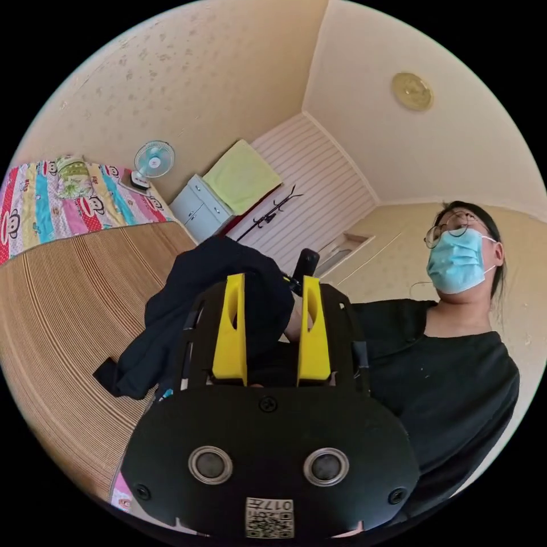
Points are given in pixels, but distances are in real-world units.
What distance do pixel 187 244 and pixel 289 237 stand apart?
1692 millimetres

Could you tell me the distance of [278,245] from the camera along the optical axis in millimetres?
2547

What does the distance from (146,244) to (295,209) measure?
2.134m

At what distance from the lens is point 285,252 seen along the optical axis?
259.0 centimetres

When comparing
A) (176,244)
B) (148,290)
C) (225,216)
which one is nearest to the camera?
(148,290)

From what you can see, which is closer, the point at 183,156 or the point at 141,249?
the point at 141,249

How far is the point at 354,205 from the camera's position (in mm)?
2404

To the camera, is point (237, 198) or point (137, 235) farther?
point (237, 198)

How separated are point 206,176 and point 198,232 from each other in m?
0.853

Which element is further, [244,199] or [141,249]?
[244,199]

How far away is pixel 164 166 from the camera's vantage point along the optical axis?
37.36 inches

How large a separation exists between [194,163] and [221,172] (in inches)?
17.33

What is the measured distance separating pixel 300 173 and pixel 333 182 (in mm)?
561

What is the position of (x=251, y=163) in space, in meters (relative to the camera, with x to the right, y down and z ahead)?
(-0.361, -1.661, 1.923)

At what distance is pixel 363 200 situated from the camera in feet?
7.809

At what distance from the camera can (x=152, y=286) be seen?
2.190 ft

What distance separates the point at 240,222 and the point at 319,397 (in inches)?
100.69

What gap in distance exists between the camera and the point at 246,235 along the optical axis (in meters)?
2.437

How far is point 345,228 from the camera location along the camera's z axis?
8.287ft

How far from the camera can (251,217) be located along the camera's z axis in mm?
2357

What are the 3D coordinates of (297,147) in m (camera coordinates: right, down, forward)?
(0.332, -2.155, 2.077)

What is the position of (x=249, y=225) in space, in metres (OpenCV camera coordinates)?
(-0.428, -0.832, 2.390)

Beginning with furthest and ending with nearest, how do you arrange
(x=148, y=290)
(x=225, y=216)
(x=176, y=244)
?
(x=225, y=216) → (x=176, y=244) → (x=148, y=290)
